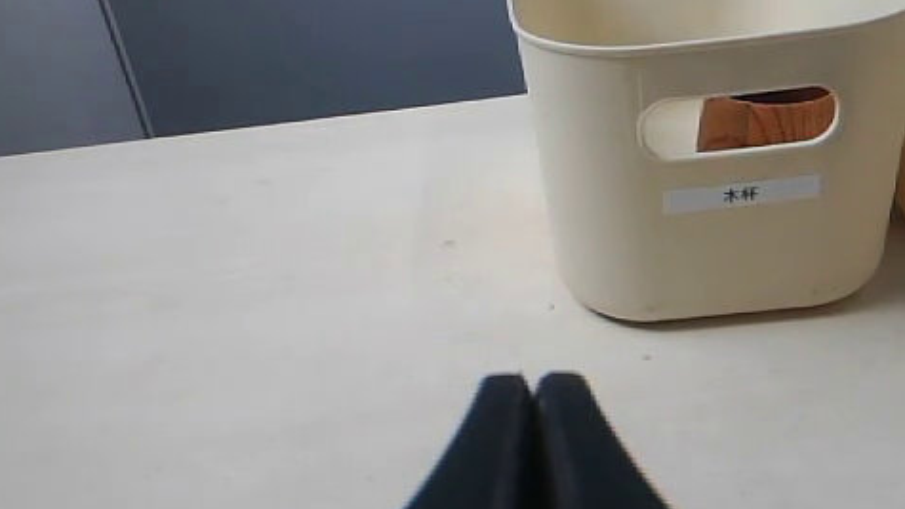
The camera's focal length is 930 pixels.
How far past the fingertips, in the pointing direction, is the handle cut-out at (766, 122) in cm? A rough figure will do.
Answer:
Along where the gripper points, the separation between its tips and the handle cut-out at (766, 122) is 40 cm.
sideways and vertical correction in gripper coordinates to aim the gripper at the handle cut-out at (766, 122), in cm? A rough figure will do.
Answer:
The alignment correction needed for the handle cut-out at (766, 122) in the tool frame is 13 cm to the right and 7 cm down.
